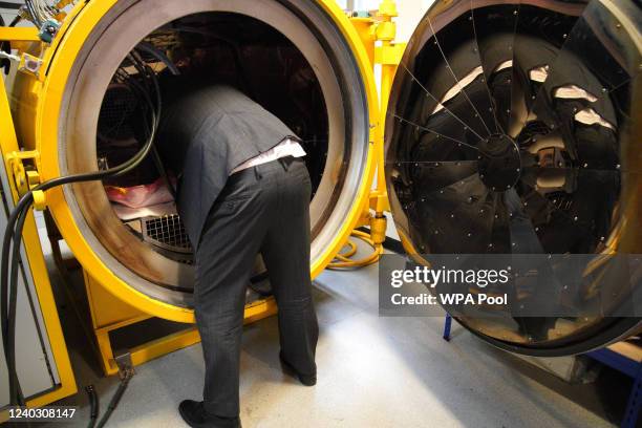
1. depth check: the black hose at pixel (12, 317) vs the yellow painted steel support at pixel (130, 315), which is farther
the yellow painted steel support
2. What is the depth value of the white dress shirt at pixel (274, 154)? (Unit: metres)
1.972 m
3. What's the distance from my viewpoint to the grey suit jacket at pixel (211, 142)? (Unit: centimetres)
192.1 cm
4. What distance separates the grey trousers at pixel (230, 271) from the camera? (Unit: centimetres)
198.4 cm
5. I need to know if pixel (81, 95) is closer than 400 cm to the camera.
yes
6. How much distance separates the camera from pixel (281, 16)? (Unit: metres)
2.191 m
